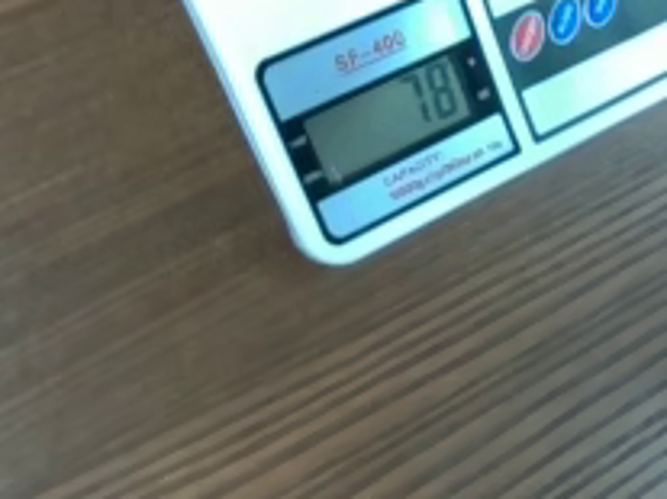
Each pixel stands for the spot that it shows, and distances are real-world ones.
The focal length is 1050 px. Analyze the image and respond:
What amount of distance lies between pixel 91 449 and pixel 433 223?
11.7cm

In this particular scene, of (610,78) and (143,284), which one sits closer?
(143,284)

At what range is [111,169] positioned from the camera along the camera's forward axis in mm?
294

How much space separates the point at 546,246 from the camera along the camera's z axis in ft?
1.091

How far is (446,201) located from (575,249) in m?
0.056

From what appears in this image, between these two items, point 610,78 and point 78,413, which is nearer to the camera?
point 78,413

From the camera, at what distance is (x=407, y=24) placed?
296mm

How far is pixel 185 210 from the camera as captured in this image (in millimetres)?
299

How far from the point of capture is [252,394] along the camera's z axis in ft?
1.002

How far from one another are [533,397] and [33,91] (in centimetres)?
17.3

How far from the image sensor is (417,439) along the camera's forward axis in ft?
1.049

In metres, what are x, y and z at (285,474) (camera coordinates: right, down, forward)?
(-0.013, 0.065, 0.308)

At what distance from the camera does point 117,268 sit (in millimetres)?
294

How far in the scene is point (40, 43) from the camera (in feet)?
0.947

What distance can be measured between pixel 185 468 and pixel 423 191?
0.103m

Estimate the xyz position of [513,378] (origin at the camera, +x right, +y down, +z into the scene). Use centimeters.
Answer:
(5.8, 4.1, 32.9)

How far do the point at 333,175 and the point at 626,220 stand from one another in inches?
4.29

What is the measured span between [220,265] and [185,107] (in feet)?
0.148

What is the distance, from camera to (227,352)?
30.3 centimetres

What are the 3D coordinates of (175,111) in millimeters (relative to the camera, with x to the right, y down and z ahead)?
(-43, -39, 299)
